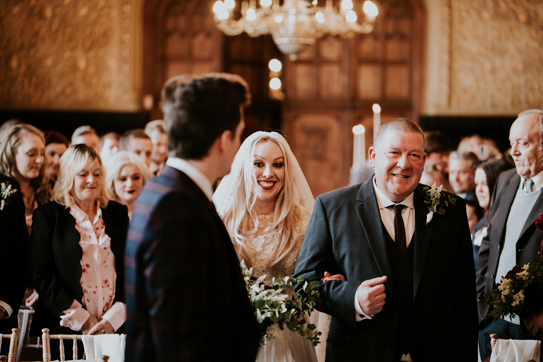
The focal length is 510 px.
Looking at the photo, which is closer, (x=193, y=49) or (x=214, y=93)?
(x=214, y=93)

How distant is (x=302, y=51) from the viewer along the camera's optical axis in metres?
6.55

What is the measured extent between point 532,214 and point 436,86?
6.10 metres

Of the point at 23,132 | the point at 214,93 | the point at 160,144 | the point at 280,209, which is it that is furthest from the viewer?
the point at 160,144

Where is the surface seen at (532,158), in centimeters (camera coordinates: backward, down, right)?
(-327, -14, 166)

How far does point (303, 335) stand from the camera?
7.68ft

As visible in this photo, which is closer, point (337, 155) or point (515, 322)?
point (515, 322)

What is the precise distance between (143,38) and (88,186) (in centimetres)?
597

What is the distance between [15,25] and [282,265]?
7.56 meters

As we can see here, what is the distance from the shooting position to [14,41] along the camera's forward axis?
27.9ft

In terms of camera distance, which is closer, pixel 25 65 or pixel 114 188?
pixel 114 188

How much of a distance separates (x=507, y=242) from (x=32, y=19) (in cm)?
817

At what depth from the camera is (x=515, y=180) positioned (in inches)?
138

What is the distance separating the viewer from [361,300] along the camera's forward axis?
2.25 metres

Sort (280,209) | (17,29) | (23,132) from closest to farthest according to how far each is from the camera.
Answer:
(280,209) < (23,132) < (17,29)

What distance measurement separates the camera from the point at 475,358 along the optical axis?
7.84ft

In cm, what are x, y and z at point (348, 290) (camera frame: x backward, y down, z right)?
(-231, 49, 35)

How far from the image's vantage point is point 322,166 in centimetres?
930

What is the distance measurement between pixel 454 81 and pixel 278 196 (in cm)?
667

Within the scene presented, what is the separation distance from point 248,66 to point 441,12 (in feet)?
11.3

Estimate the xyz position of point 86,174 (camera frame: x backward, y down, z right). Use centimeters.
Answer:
(-363, -5, -130)

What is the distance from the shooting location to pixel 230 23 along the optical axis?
7129 millimetres

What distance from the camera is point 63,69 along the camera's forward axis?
28.6 feet
